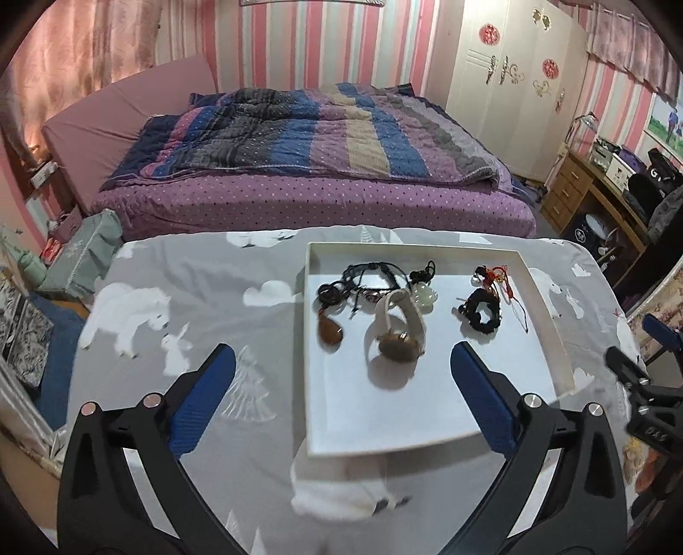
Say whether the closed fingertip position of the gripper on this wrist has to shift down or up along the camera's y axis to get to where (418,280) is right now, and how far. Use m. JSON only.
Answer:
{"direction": "up", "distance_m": 0.025}

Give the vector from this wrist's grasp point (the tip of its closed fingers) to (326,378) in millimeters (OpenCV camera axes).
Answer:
(-14, 71, 118)

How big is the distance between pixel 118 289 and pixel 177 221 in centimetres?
78.9

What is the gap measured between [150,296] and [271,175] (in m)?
0.794

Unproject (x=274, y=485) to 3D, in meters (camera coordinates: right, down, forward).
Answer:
(-0.060, 0.191, 0.174)

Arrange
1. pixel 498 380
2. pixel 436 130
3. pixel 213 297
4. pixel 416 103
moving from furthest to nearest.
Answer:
pixel 416 103
pixel 436 130
pixel 213 297
pixel 498 380

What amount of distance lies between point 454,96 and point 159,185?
88.25 inches

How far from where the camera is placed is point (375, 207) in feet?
3.162

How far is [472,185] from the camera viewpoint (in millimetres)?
1019

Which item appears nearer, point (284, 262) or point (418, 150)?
point (284, 262)

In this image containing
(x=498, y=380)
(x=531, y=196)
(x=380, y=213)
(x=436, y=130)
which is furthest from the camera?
(x=531, y=196)

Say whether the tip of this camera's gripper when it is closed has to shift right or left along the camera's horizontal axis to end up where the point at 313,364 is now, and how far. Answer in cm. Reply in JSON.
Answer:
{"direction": "left", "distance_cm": 2.8}

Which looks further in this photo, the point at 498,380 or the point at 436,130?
the point at 436,130

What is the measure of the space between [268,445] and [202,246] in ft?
0.914

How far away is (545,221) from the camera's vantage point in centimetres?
187.9

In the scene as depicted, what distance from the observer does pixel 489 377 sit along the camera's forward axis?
0.255 ft

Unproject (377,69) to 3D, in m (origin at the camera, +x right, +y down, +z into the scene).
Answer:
(0.363, -2.008, 2.033)

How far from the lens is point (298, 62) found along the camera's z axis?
194.2cm

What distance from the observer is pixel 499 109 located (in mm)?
1751

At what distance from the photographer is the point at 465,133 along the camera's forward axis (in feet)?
4.751

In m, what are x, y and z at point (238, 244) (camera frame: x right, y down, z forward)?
(-0.145, -0.039, 0.352)

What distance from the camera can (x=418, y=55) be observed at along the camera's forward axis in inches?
74.15

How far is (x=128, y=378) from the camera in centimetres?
20.9

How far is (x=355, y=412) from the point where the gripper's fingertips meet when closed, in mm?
141

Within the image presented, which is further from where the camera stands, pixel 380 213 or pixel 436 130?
pixel 436 130

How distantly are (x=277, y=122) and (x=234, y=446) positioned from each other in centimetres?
148.2

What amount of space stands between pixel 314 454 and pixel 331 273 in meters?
0.214
